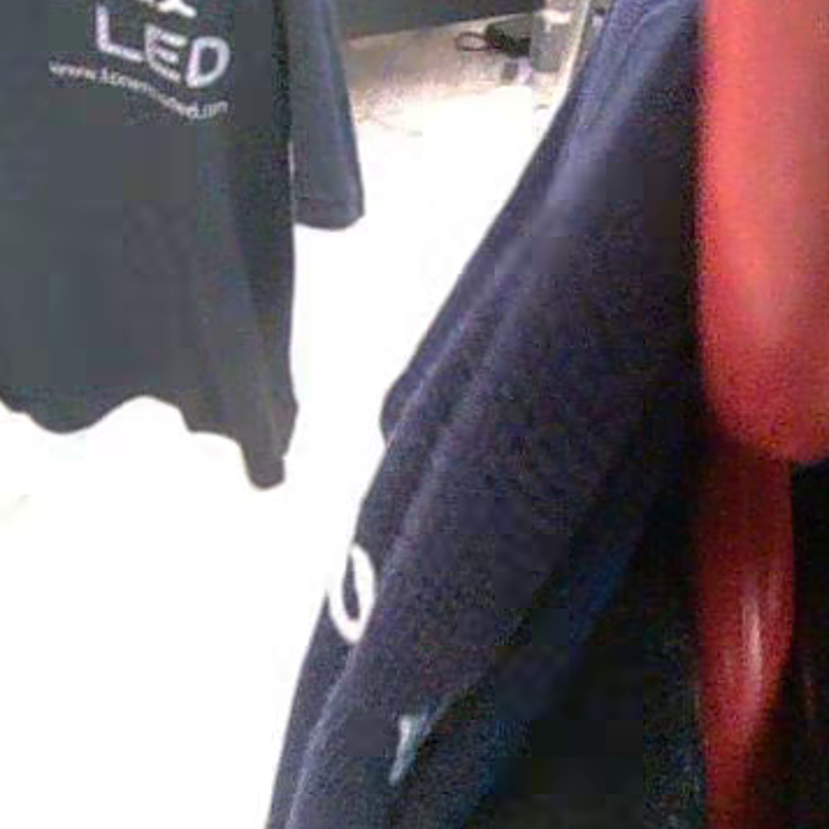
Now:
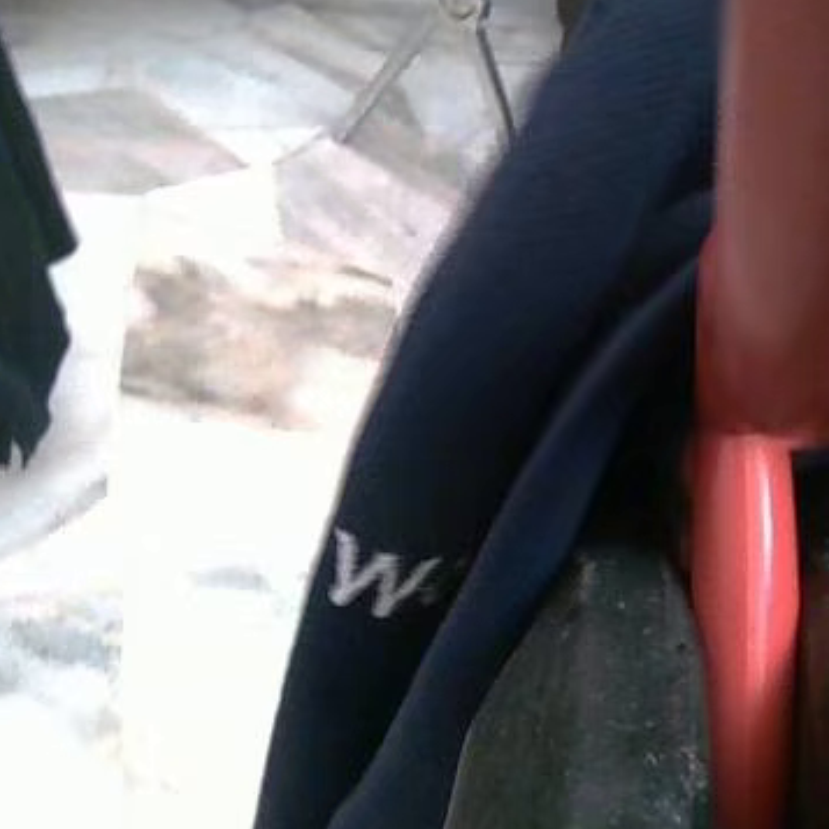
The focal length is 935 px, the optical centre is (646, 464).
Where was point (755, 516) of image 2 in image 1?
moved
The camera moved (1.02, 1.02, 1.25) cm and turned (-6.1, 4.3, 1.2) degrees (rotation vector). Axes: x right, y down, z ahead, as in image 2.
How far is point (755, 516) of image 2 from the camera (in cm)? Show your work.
In image 1: it moved, so can't triangulate
Estimated depth ≈ 6.9 cm
